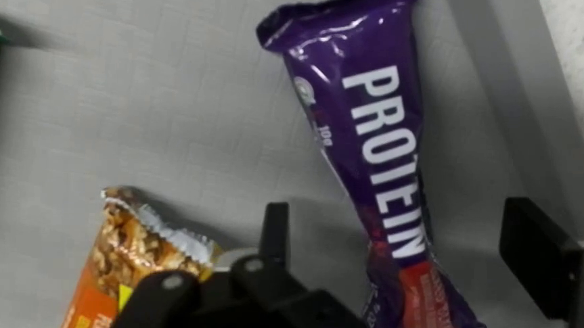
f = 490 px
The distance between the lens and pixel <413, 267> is 0.149 m.
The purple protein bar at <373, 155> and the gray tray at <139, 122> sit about 0.082 m from each other.
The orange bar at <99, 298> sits 0.172 m from the camera.
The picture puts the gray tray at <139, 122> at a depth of 0.171 m.
